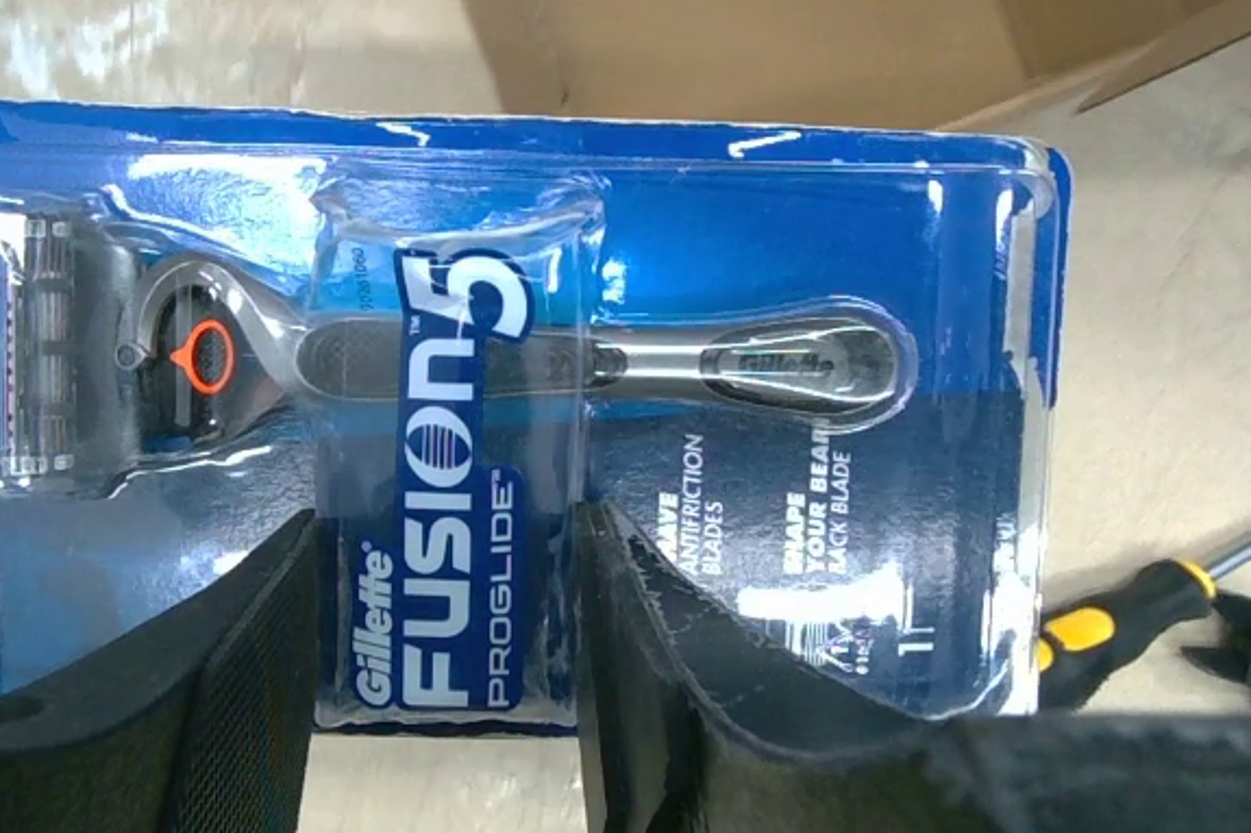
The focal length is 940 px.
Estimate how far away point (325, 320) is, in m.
0.143
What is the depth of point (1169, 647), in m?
0.311
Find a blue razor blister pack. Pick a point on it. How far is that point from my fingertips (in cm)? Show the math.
Where the fingertips would meet: pixel (464, 516), depth ≈ 14.8 cm
Blue razor blister pack: pixel (214, 320), depth ≈ 14.4 cm
Forward = object depth - fingertip depth = 14.4 - 14.8 = -0.4 cm
Right of the fingertips ≈ -3.8 cm
Down from the fingertips ≈ -3.1 cm
Straight-line distance = √(forward² + right² + down²) = √((-0.4)² + (-3.8)² + (-3.1)²) = 4.9 cm
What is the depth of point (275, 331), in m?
0.143
